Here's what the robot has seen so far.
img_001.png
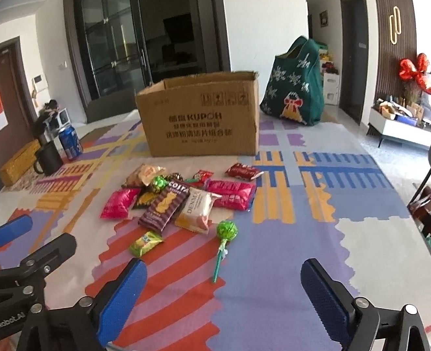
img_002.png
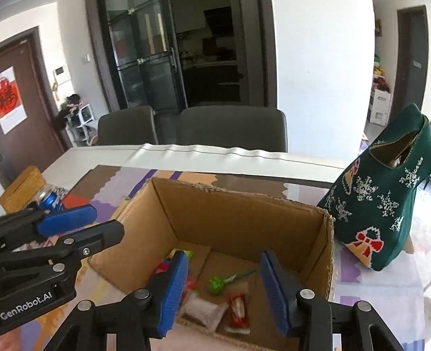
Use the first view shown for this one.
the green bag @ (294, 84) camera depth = 45 cm.
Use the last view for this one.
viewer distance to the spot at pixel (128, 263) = 23 cm.
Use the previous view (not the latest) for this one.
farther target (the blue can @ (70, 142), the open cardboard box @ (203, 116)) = The blue can.
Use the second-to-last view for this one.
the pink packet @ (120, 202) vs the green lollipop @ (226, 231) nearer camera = The green lollipop.
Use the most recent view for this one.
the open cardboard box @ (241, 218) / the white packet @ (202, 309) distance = 14 cm.
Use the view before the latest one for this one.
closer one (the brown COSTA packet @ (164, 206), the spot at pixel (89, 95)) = The brown COSTA packet @ (164, 206).
